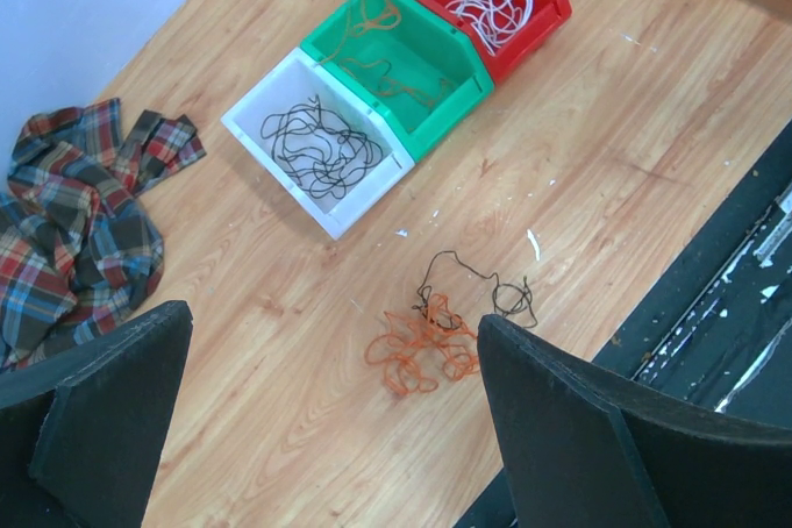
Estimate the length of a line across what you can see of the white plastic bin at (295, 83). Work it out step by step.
True size ~ 18.6 cm
Edges: (262, 79), (377, 199)
Apparent size = sqrt((377 - 262)**2 + (199 - 79)**2) = 166 px
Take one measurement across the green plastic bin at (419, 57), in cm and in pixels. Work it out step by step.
True size ~ 18.5 cm
Edges: (345, 3), (461, 118)
Apparent size = sqrt((461 - 345)**2 + (118 - 3)**2) = 163 px
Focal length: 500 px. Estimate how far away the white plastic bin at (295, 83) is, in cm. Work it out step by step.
Distance = focal length * true size / apparent size = 500 * 18.6 / 166 = 56.0 cm
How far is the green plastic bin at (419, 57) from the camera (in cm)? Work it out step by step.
Distance = focal length * true size / apparent size = 500 * 18.5 / 163 = 56.7 cm
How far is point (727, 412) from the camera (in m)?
0.44
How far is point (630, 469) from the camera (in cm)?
7.1
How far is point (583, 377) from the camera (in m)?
0.09
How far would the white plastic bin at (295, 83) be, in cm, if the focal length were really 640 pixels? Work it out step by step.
Distance = focal length * true size / apparent size = 640 * 18.6 / 166 = 71.7 cm
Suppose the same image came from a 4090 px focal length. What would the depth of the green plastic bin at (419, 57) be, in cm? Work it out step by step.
Distance = focal length * true size / apparent size = 4090 * 18.5 / 163 = 464.2 cm
